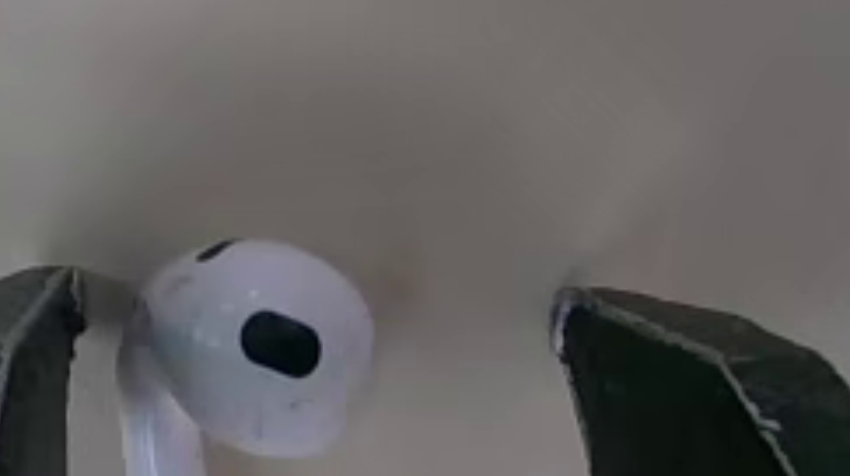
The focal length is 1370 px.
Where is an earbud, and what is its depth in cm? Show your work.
Pixel: (246, 351)
Endpoints: (131, 319), (276, 456)
Size in the image = sqrt((276 - 131)**2 + (456 - 319)**2) = 199 px
True size ~ 1.5 cm
Distance from the camera = focal length * true size / size in the image = 1370 * 1.5 / 199 = 10.3 cm
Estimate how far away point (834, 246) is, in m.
0.105
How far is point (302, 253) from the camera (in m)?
0.104
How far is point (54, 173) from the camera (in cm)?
10.6
